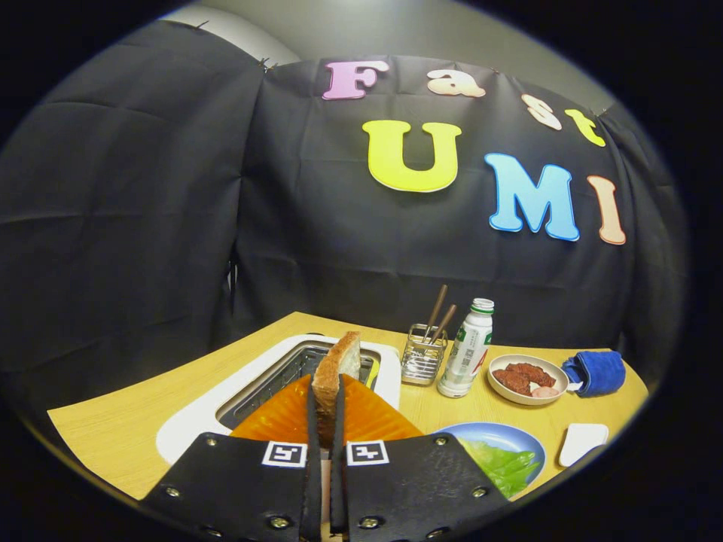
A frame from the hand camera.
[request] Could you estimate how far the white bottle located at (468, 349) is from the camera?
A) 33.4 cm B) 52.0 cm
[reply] A
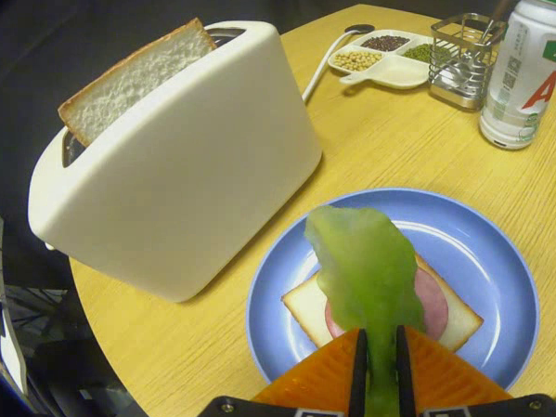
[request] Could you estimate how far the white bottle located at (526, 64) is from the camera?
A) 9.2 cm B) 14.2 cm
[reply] B
